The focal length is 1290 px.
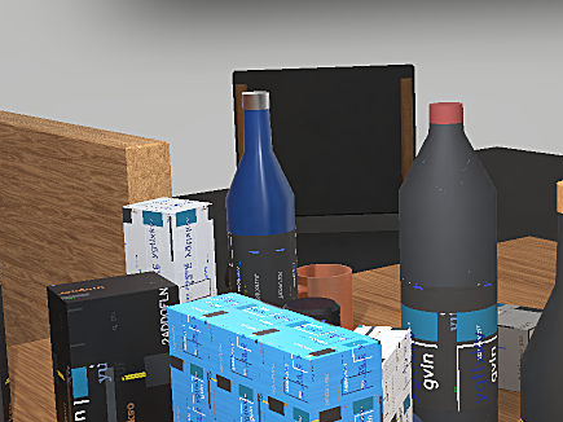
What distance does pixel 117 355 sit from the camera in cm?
110.5

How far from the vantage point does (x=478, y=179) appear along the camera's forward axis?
1132 millimetres

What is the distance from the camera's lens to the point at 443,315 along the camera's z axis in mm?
1140

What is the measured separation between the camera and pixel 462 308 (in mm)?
1138

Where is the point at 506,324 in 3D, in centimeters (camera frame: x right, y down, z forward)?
(23.0, 11.6, 131.8)

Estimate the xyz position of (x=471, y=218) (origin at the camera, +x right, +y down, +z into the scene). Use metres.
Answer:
(0.166, 0.006, 1.125)

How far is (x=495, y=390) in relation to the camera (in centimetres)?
117.5

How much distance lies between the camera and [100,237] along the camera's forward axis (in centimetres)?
250.3

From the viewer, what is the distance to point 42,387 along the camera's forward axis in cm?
139.4

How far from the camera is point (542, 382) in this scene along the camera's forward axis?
792mm

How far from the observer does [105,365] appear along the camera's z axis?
43.39 inches

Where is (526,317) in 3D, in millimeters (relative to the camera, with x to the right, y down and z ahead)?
(254, 111, 1338)
